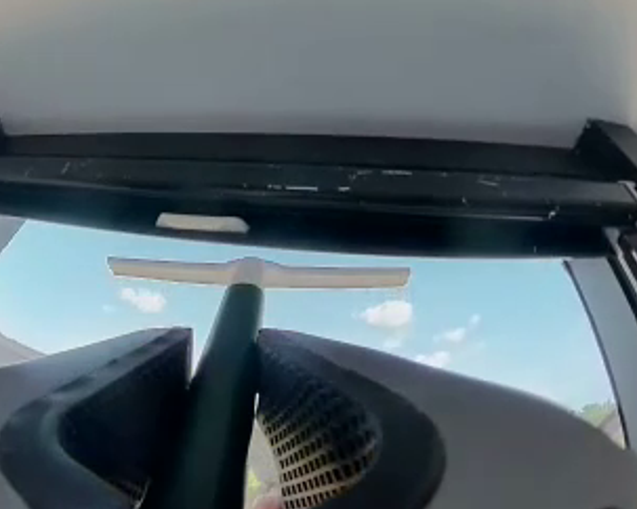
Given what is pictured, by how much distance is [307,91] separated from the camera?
1.058ft

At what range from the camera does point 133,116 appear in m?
0.335

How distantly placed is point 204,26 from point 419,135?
0.276m

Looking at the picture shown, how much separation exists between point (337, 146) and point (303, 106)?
60 mm

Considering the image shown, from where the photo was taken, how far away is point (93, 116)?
330mm

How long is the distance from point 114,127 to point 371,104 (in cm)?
33.9

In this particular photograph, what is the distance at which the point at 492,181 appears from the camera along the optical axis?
26.8 centimetres

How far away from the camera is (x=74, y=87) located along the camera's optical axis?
0.292m

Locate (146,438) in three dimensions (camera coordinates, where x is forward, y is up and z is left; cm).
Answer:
(7.9, -5.5, 4.4)

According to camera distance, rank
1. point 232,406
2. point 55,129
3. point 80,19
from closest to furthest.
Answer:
1. point 232,406
2. point 80,19
3. point 55,129

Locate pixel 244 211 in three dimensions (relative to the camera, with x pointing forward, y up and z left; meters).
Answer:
(0.251, 0.034, 0.059)

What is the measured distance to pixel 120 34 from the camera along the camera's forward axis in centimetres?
24.9

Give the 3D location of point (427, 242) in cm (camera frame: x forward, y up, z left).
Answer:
(26.4, 0.7, -8.8)

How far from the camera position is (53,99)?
30.2 centimetres

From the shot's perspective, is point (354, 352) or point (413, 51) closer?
point (354, 352)

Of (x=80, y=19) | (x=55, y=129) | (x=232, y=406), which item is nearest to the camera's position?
(x=232, y=406)

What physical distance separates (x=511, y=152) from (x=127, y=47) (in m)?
0.467

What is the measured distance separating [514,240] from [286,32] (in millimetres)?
284

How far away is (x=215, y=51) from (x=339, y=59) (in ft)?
0.442

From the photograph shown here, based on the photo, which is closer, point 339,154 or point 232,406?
point 232,406

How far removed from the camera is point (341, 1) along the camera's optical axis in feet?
0.812

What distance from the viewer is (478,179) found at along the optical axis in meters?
0.268

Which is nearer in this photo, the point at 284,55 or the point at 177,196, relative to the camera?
the point at 177,196
